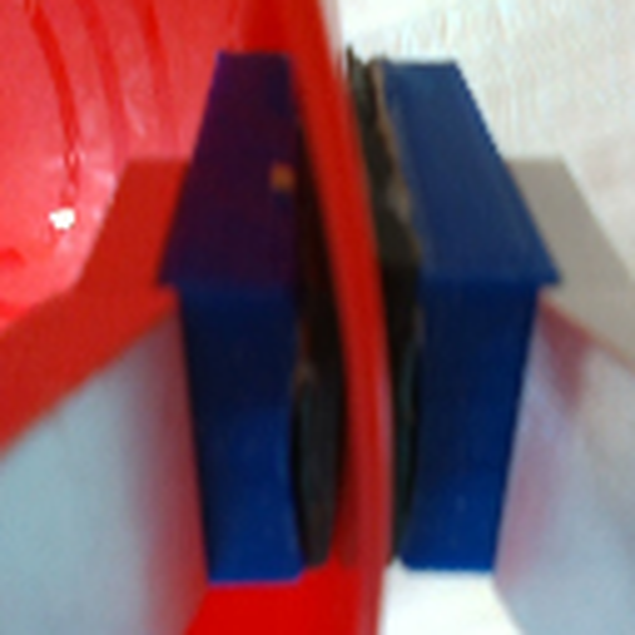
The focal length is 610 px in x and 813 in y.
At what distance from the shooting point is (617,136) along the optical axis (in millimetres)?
142

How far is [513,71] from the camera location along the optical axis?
13.5 cm

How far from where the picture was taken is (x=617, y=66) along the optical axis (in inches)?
5.33

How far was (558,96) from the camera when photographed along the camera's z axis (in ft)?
0.453

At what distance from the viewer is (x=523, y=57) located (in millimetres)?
134

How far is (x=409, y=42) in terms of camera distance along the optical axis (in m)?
0.133

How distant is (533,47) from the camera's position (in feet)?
0.436

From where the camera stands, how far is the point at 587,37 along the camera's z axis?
132mm

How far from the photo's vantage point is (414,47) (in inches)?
5.24
